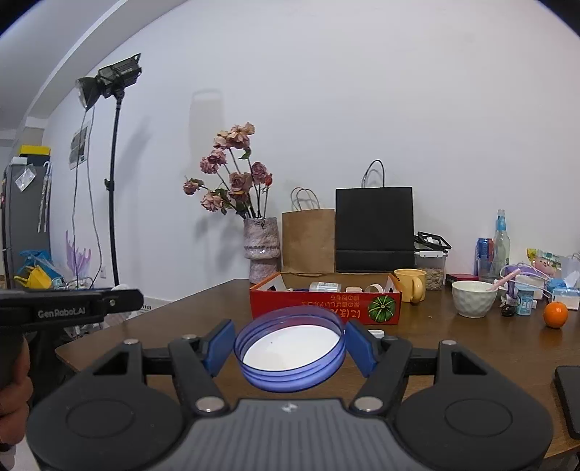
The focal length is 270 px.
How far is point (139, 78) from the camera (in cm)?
124.6
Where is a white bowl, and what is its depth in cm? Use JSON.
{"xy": [472, 301], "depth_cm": 49.4}
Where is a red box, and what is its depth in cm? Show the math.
Location: (270, 295)
Endpoints: (250, 298), (400, 299)
Size in the image = √((400 − 250)² + (299 − 298)²) = 150 px
Actual size ≈ 32.5 cm
Depth = focal length × actual size / size in the image = 270 × 32.5 / 150 = 58.5 cm
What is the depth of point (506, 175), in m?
0.706
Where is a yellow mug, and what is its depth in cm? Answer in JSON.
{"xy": [411, 278], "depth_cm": 66.0}
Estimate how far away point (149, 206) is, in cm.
129.7
